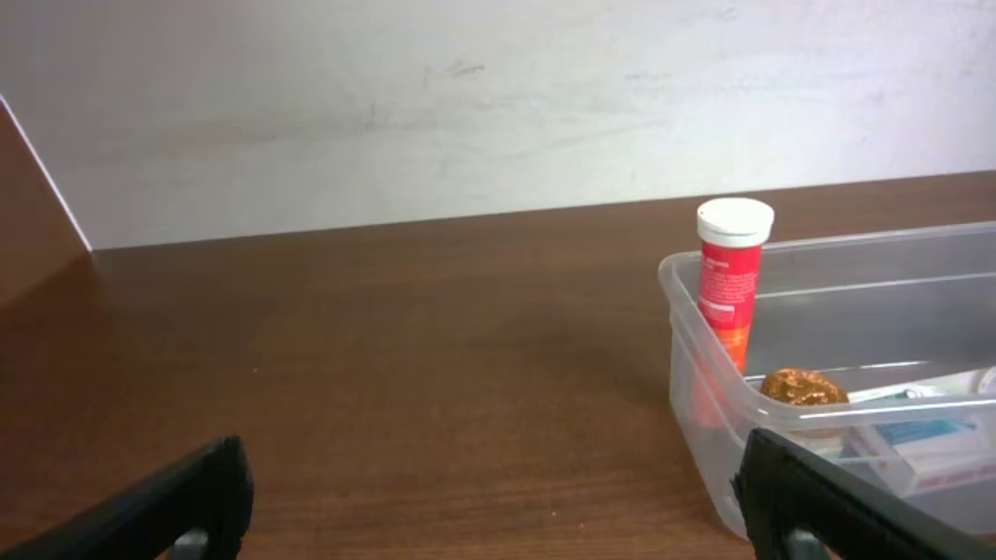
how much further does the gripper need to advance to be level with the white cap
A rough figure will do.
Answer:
Around 0.16 metres
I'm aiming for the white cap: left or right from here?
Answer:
Right
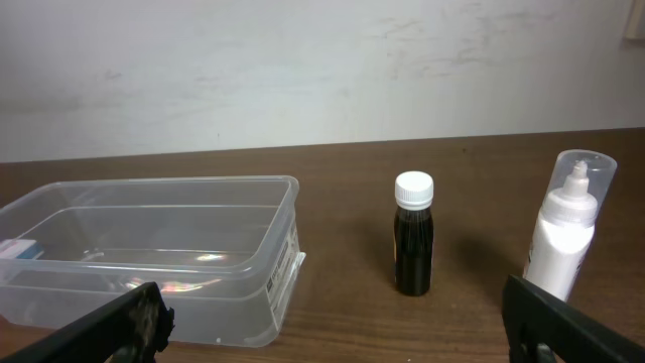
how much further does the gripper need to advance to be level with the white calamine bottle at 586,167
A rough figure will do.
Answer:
Around 0.11 metres
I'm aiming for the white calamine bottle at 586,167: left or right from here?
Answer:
Right
